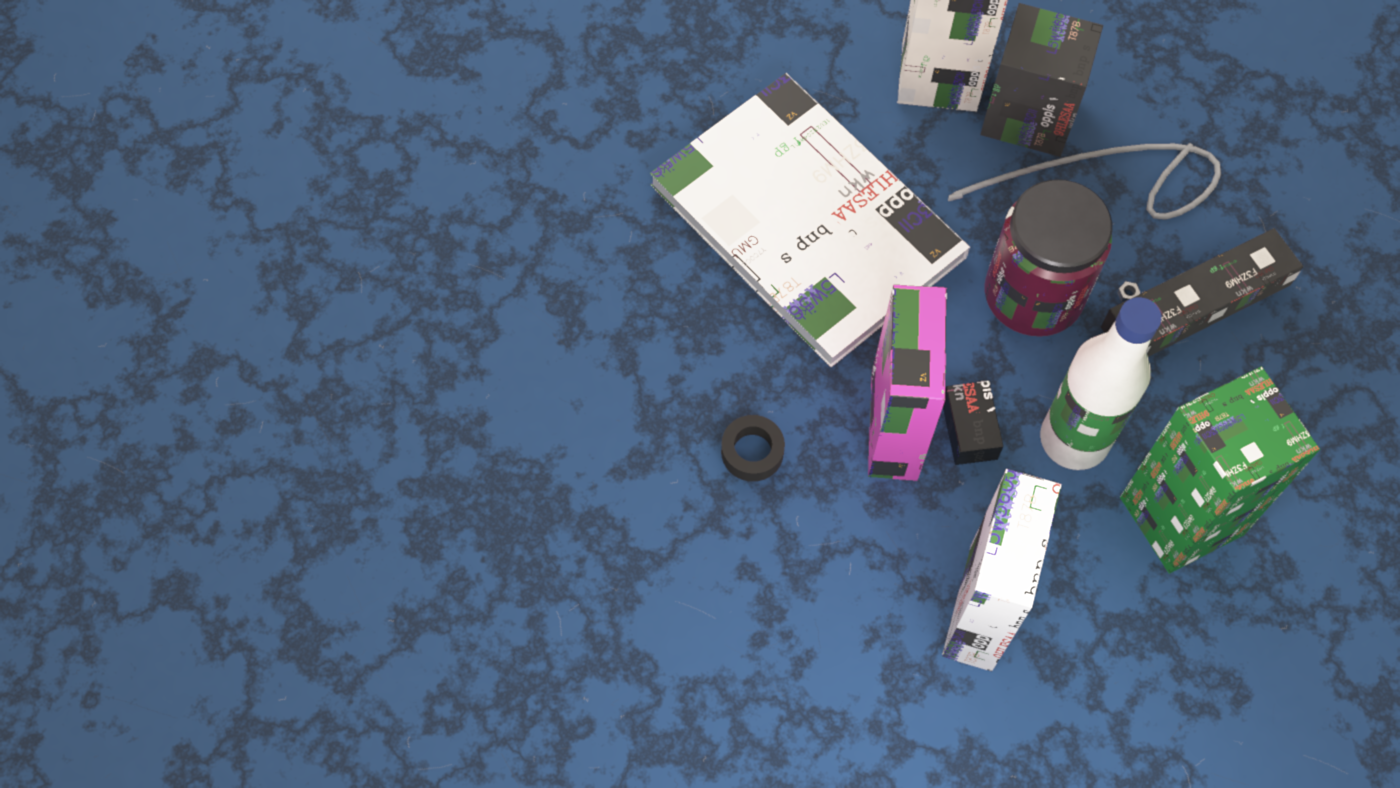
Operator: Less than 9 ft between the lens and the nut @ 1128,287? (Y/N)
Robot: Y
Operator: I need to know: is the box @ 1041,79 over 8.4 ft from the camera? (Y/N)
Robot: N
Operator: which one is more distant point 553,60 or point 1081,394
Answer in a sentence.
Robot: Point 553,60 is deeper.
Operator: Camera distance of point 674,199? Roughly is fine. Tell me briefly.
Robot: Maybe 5 ft.
